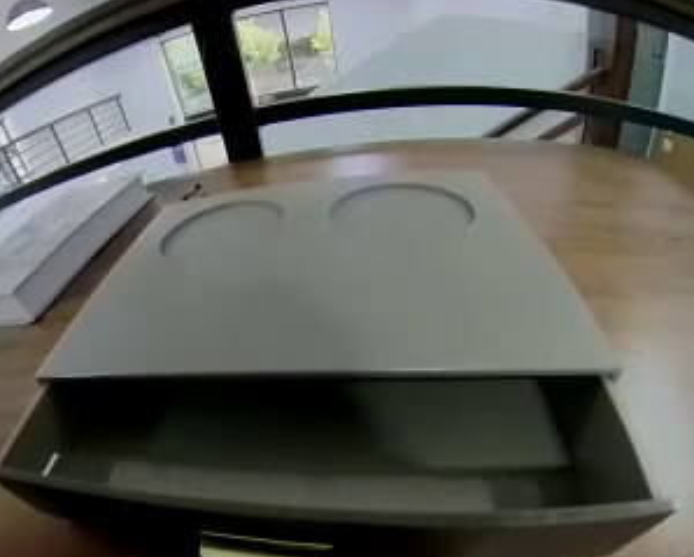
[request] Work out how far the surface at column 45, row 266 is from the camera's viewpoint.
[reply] 26.7 centimeters
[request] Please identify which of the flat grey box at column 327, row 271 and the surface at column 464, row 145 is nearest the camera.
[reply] the flat grey box at column 327, row 271
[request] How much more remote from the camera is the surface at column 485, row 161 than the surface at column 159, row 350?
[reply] 31.1 centimeters
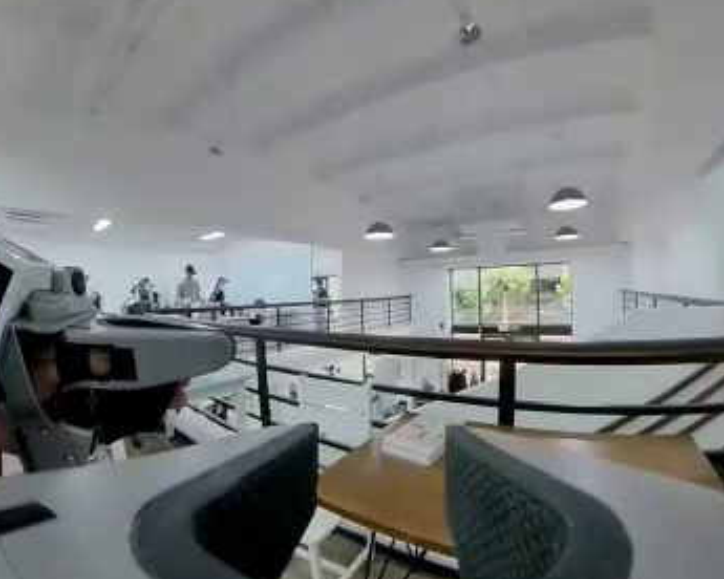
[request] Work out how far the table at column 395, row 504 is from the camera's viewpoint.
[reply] 67.2 centimeters
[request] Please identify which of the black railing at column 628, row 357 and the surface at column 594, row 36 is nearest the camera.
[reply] the black railing at column 628, row 357
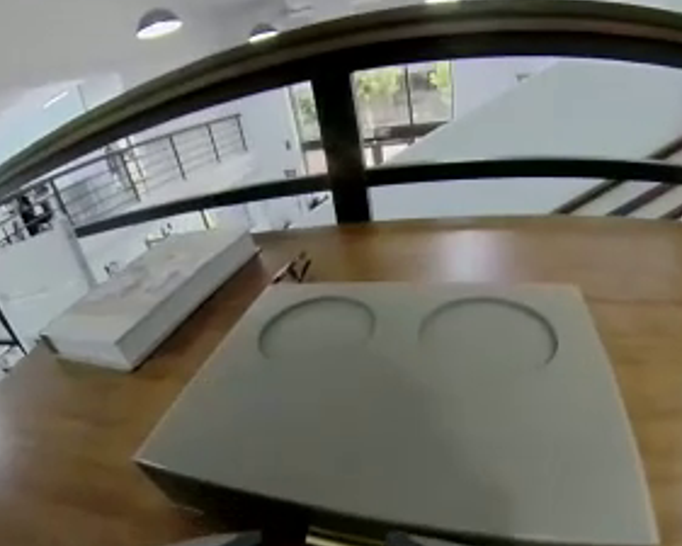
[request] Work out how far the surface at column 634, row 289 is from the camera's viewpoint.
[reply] 30.8 centimeters
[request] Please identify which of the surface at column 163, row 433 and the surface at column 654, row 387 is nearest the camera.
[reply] the surface at column 163, row 433
